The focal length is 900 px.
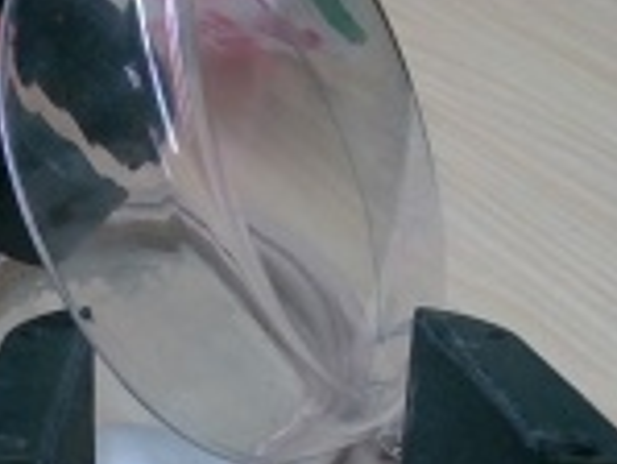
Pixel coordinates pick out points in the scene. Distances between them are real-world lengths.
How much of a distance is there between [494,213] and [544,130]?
6.5 cm

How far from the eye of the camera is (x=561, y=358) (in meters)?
0.294

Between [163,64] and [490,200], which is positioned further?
[490,200]

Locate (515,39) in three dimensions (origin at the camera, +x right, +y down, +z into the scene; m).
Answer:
(0.094, -0.088, 0.447)

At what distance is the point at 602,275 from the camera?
1.072ft

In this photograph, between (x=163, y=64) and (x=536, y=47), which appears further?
(x=536, y=47)

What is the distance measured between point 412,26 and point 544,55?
0.061m

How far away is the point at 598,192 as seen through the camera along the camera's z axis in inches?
14.33

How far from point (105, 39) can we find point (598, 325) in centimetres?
24.8

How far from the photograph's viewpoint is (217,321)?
0.101 m

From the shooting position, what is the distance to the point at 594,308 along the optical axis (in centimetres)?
31.4

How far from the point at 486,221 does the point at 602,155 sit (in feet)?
0.239

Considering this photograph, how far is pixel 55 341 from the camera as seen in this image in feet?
0.290

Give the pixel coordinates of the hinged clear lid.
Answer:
(229, 171)

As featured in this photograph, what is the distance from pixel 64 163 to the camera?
104 mm

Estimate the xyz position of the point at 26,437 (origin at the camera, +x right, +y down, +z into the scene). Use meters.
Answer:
(-0.022, 0.016, 0.068)

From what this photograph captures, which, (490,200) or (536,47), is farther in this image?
(536,47)

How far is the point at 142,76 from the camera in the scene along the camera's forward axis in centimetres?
9.3
